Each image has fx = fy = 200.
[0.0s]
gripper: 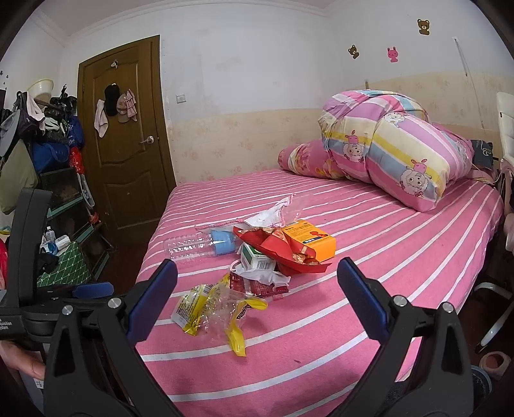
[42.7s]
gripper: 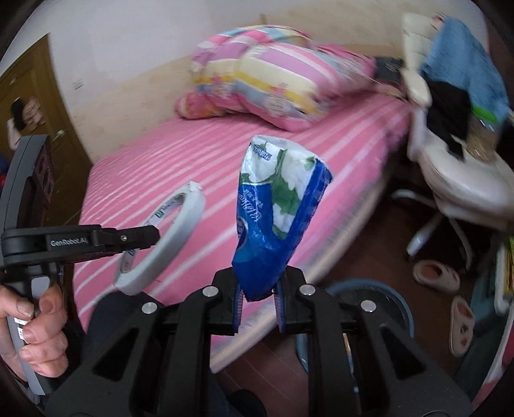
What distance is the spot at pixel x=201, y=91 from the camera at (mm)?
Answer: 770
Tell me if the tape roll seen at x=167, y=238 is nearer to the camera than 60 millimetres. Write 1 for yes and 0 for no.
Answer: 0
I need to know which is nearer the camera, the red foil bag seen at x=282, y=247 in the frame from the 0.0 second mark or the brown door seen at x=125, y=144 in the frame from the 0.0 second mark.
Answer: red foil bag
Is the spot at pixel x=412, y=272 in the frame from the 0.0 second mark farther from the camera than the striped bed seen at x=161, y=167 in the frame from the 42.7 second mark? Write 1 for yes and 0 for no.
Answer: 0
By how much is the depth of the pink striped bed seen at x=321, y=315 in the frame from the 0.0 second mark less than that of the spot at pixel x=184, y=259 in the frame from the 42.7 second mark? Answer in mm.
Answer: 93
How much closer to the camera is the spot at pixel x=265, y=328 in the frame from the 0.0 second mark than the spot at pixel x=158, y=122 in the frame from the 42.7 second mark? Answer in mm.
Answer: 1380
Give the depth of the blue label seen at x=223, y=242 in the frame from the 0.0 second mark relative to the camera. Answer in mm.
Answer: 423
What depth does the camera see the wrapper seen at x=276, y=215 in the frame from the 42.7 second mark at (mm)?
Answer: 74
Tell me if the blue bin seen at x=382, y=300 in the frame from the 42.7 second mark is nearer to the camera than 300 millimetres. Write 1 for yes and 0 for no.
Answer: 0
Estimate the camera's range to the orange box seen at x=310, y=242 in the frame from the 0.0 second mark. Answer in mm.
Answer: 380
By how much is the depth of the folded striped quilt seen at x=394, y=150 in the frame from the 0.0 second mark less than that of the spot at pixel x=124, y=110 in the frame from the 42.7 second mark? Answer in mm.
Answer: 817
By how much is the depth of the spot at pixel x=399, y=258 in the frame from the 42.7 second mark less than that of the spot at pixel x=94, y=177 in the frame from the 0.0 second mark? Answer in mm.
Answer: 689
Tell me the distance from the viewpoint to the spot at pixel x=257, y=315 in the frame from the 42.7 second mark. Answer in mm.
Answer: 412
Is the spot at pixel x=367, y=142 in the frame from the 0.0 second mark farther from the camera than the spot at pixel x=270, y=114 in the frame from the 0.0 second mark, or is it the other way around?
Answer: spot at pixel x=270, y=114 in the frame from the 0.0 second mark
